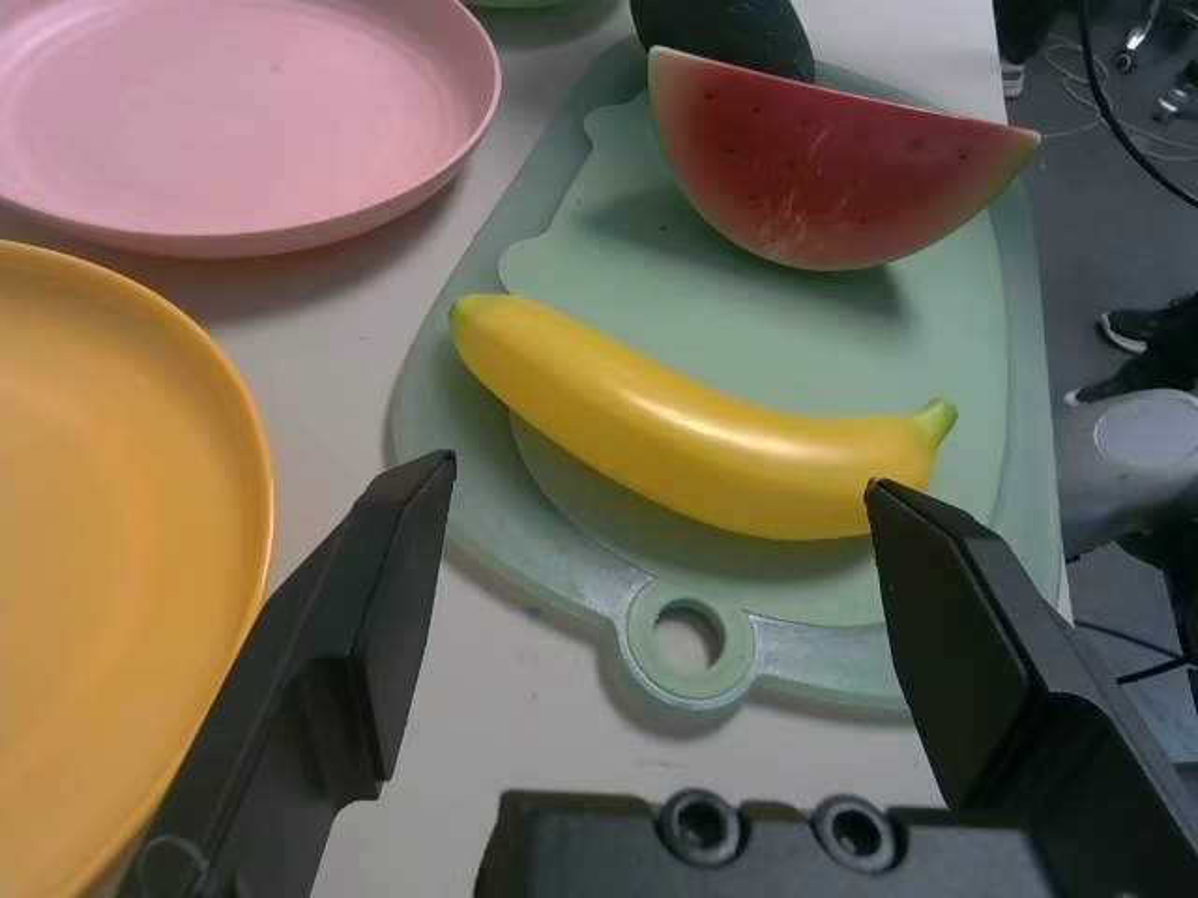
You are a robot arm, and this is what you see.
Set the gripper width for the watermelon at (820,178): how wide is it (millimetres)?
A gripper closing on the watermelon at (820,178) needs an opening of about 63 mm.

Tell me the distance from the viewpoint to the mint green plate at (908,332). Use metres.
The mint green plate at (908,332) is at a depth of 0.288 m.

